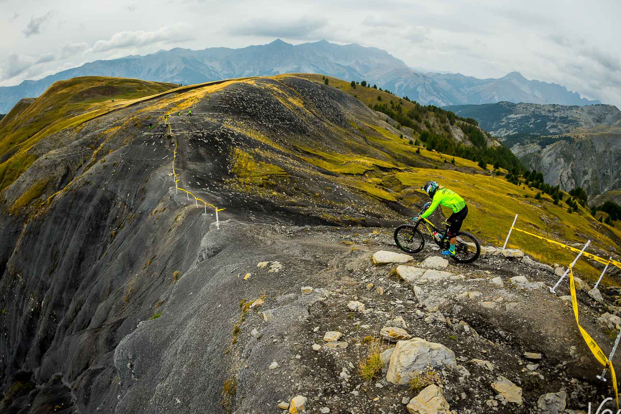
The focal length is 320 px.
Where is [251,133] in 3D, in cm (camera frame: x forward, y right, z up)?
(5187, -969, 1201)

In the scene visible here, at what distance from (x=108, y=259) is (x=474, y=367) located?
3375cm

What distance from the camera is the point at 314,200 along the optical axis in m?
38.5

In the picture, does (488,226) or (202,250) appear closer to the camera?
(202,250)

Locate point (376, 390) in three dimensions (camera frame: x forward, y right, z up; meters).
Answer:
(8.76, 1.77, -4.94)

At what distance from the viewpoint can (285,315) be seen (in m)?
12.2

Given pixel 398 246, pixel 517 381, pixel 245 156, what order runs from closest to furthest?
1. pixel 517 381
2. pixel 398 246
3. pixel 245 156

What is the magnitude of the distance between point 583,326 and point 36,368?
4780 centimetres

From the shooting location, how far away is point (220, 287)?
16319 millimetres

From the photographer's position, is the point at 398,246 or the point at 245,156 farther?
the point at 245,156

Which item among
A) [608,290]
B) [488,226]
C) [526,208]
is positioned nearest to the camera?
[608,290]

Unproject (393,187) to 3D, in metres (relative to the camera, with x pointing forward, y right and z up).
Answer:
(59.25, 15.08, 3.54)

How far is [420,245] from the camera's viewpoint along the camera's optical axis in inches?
666

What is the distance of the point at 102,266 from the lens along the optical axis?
3209 cm

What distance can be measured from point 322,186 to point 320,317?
3166 centimetres

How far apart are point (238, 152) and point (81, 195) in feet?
68.7

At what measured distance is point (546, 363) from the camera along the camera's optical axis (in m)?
9.19

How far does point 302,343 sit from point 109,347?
17.2 m

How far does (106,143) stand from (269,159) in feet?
85.2

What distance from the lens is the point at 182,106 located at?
186 ft

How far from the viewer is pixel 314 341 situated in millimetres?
10685

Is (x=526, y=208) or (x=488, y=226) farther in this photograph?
(x=526, y=208)

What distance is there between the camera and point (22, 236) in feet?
151
